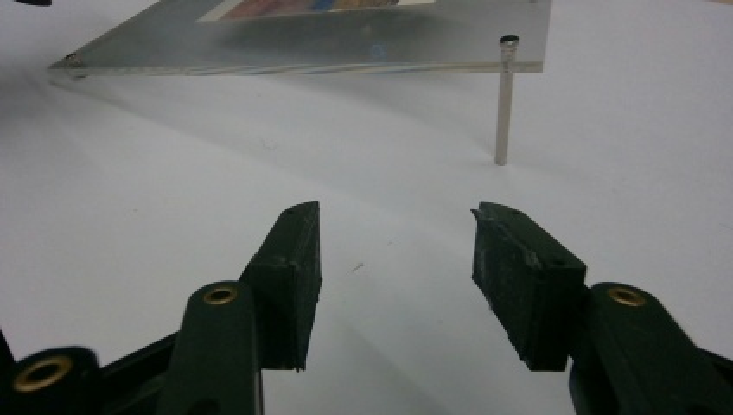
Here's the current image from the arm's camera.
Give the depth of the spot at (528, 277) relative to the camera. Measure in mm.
~71 mm.
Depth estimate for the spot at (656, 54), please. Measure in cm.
~27.3 cm.
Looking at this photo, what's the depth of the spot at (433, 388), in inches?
~5.3 in.
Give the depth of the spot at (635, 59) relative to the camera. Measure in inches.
~10.7 in.
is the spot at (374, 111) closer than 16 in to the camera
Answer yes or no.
Yes.
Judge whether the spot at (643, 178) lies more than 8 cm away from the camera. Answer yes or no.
Yes.
